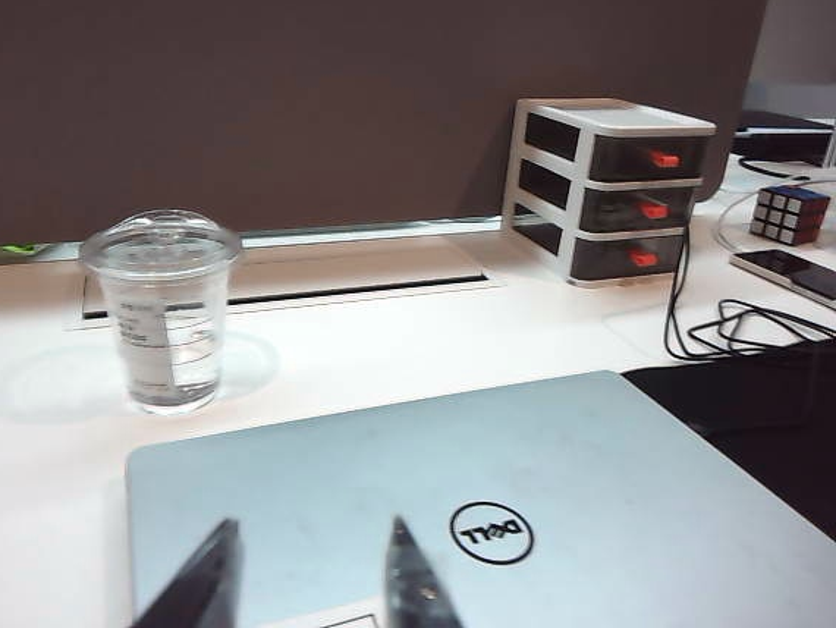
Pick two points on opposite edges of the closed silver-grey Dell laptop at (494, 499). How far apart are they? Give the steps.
Physical span ≈ 33.3 cm
Edges: (128, 499), (779, 499)
Span in pixels = 779 - 128 = 651 px
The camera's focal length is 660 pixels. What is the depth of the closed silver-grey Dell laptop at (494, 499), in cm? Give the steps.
Distance = focal length · physical span / span in pixels = 660 · 33.3 / 651 = 33.8 cm
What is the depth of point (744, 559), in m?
0.312
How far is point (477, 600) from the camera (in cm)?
28.1
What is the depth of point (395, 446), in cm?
37.3
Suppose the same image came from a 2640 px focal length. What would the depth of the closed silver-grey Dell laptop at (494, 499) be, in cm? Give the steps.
Distance = focal length · physical span / span in pixels = 2640 · 33.3 / 651 = 135.0 cm
